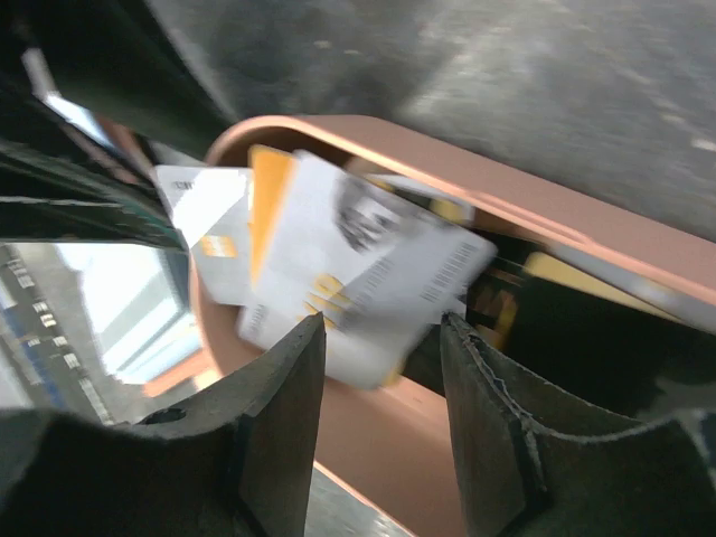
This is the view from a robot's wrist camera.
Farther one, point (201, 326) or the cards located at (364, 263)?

Point (201, 326)

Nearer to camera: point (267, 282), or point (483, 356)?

Point (483, 356)

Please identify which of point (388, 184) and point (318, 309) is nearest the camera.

Point (388, 184)

